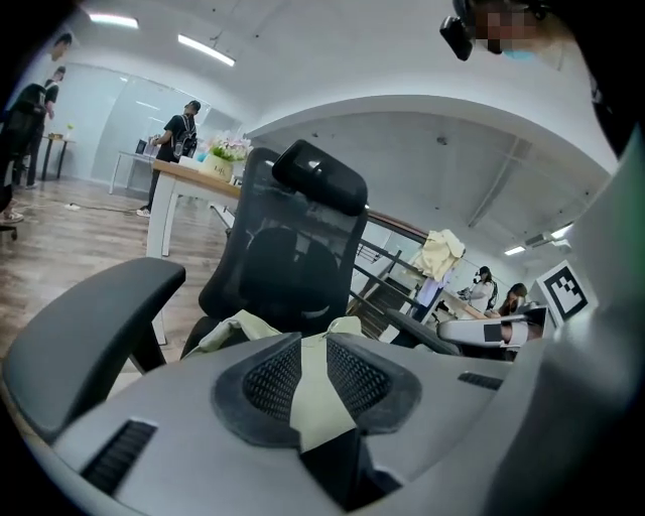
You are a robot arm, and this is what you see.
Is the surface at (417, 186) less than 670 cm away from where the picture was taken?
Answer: yes
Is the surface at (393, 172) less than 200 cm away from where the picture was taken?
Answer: no
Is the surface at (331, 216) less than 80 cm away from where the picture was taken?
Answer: yes
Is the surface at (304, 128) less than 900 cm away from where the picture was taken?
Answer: yes
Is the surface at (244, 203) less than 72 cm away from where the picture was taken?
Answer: yes
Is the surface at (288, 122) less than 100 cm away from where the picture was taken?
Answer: no
